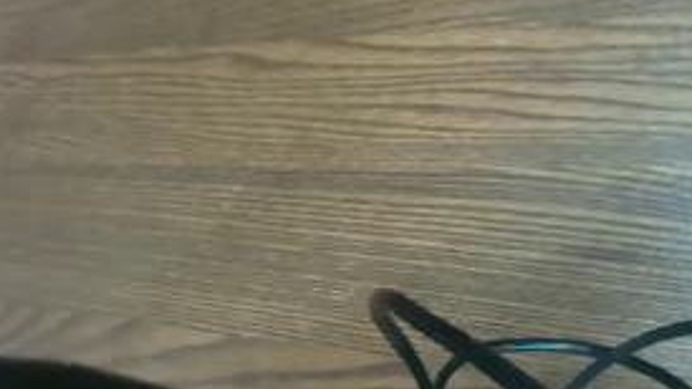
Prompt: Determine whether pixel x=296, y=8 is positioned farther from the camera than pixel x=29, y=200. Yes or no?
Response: no

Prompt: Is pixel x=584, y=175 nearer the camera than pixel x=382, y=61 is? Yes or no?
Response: yes

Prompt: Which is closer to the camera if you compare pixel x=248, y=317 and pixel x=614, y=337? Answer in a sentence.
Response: Comparing how far pixel x=248, y=317 and pixel x=614, y=337 are from the camera, the nearer is pixel x=614, y=337.

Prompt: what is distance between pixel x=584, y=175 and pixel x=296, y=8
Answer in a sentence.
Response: As the crow flies, pixel x=584, y=175 to pixel x=296, y=8 is 20.1 centimeters.

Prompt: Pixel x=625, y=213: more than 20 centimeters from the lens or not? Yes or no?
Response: yes

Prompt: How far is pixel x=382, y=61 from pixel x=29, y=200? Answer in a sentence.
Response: The straight-line distance between pixel x=382, y=61 and pixel x=29, y=200 is 27.3 centimeters.

